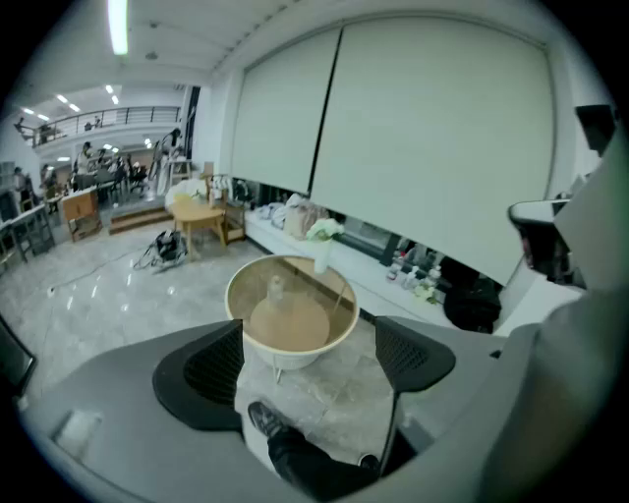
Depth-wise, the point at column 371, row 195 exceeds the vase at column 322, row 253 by 28.5 cm.
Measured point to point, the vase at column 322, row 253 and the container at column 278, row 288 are 27.7 cm apart.
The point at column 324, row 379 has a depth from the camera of 67.9 cm.
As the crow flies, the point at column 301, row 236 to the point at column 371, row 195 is 64.5 cm.
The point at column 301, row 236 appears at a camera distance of 124.5 cm.
